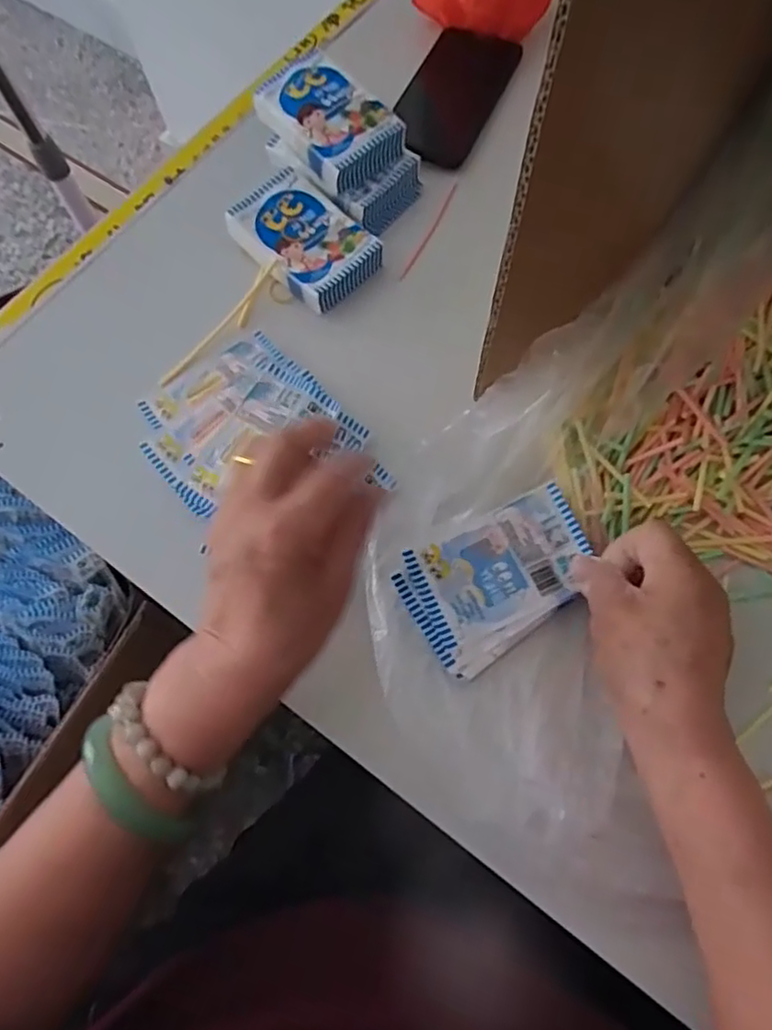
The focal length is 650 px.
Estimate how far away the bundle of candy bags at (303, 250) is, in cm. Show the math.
Endpoints: (250, 193), (359, 287)
Actual size ~ 11.0 cm
Size in the image = sqrt((359 - 250)**2 + (287 - 193)**2) = 144 px
Depth = focal length * actual size / size in the image = 650 * 11.0 / 144 = 49.7 cm
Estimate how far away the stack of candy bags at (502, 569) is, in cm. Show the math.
Endpoints: (415, 624), (583, 531)
Actual size ~ 11.6 cm
Size in the image = sqrt((583 - 415)**2 + (624 - 531)**2) = 192 px
Depth = focal length * actual size / size in the image = 650 * 11.6 / 192 = 39.3 cm
